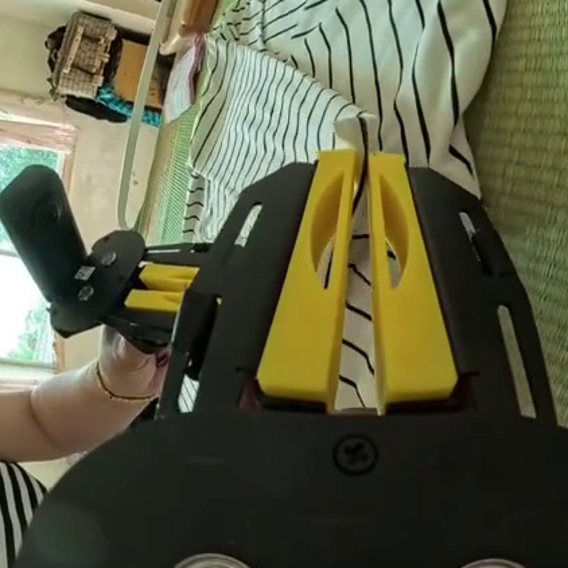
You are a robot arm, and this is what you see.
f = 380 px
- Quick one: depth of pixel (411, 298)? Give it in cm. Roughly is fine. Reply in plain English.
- In camera coordinates, pixel (411, 298) has a depth of 8 centimetres.
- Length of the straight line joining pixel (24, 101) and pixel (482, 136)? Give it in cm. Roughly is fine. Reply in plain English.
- Going straight from pixel (24, 101) to pixel (482, 136) covers 386 centimetres.
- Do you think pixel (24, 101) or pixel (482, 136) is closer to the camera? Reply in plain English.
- Comparing how far pixel (24, 101) and pixel (482, 136) are from the camera, the nearer is pixel (482, 136).
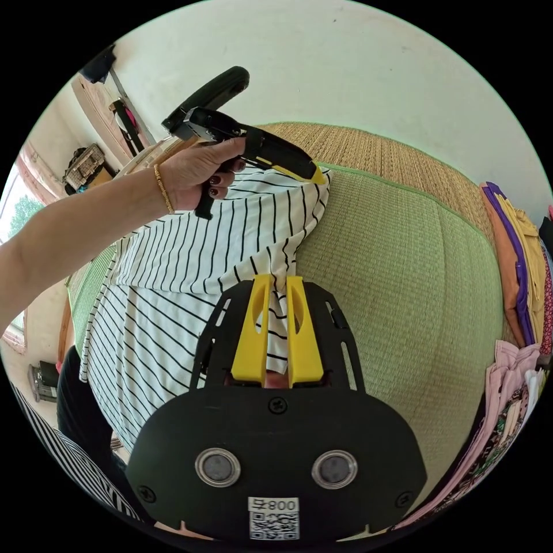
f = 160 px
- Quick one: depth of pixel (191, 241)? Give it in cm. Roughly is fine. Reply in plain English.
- In camera coordinates, pixel (191, 241) has a depth of 30 centimetres.
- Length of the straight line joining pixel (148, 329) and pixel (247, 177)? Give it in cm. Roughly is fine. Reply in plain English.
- Going straight from pixel (148, 329) to pixel (247, 177) covers 40 centimetres.
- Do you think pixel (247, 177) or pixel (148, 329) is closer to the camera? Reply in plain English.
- Comparing how far pixel (247, 177) and pixel (148, 329) are from the camera, the nearer is pixel (148, 329).
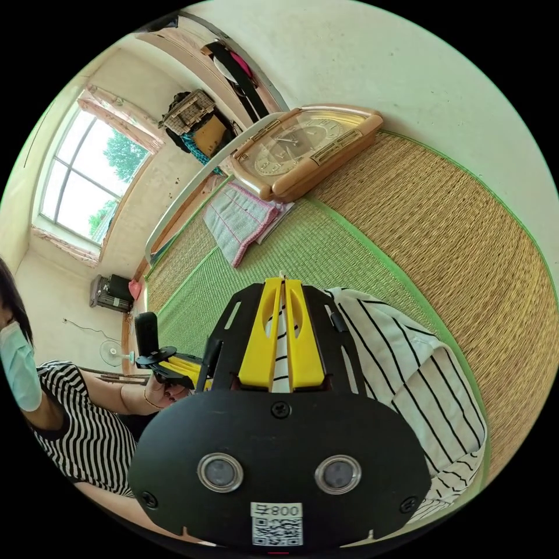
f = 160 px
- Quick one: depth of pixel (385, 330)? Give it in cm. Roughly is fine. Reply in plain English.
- In camera coordinates, pixel (385, 330) has a depth of 21 centimetres.
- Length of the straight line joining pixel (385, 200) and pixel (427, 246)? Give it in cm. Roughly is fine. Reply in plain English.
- Going straight from pixel (385, 200) to pixel (427, 246) covers 12 centimetres.
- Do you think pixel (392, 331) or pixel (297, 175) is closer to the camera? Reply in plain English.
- Comparing how far pixel (392, 331) and pixel (297, 175) are from the camera, the nearer is pixel (392, 331).
